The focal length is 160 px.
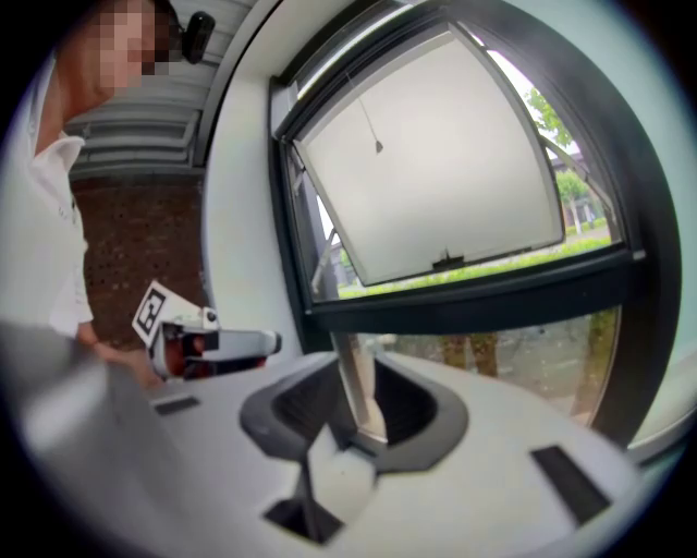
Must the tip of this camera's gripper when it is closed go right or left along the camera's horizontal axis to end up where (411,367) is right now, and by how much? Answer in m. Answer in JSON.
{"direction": "right", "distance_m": 0.040}

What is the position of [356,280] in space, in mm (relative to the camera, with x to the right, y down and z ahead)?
(23, 31, 788)

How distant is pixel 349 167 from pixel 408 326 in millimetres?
623

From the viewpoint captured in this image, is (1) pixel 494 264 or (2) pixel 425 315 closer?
(2) pixel 425 315

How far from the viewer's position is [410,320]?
326mm

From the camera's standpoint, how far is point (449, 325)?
27.5 cm

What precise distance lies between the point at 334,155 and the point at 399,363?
0.765 metres

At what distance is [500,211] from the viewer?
0.389 m

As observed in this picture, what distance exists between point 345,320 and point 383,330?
4.67 inches

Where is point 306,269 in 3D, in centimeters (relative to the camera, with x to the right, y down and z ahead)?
(-16.0, -1.6, 56.5)

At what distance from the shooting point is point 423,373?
0.074 meters

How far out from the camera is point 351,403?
2.053 feet

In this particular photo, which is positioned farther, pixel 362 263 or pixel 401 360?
pixel 362 263

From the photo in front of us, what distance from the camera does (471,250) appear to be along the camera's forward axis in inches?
19.30

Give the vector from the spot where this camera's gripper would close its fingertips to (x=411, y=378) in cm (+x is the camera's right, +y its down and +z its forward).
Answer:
(3.6, -0.1, -3.5)

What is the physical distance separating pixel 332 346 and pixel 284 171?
736mm

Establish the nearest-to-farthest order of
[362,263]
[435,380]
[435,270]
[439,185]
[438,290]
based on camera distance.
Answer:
[435,380], [438,290], [439,185], [435,270], [362,263]

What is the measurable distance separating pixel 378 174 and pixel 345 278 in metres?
0.482

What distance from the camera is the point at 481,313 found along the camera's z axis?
0.774ft

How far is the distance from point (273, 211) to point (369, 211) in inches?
15.09

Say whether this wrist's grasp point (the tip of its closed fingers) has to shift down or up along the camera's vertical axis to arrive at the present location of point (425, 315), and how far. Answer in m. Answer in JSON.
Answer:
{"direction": "down", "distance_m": 0.028}

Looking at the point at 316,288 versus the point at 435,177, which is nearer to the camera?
the point at 435,177

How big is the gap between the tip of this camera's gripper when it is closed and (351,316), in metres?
0.329

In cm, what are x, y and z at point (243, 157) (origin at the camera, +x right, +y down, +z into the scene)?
(-44.1, -47.5, 51.1)

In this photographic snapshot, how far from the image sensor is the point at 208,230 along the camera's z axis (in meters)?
0.399

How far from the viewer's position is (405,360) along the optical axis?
0.305 ft

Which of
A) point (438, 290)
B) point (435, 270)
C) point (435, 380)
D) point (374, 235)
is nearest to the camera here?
point (435, 380)
